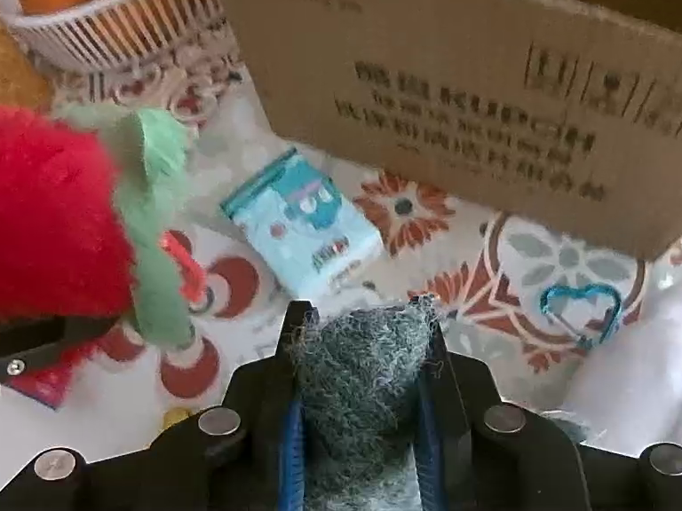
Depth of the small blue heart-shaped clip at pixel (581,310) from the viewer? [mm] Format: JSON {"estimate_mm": 252}
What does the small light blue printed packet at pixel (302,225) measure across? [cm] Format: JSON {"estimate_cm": 5.1}
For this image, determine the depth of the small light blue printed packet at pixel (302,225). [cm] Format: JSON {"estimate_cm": 26.4}
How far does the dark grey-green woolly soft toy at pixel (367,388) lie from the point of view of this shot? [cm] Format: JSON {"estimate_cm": 8.5}
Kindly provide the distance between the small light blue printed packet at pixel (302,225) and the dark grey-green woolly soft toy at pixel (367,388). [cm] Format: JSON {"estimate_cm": 18.2}
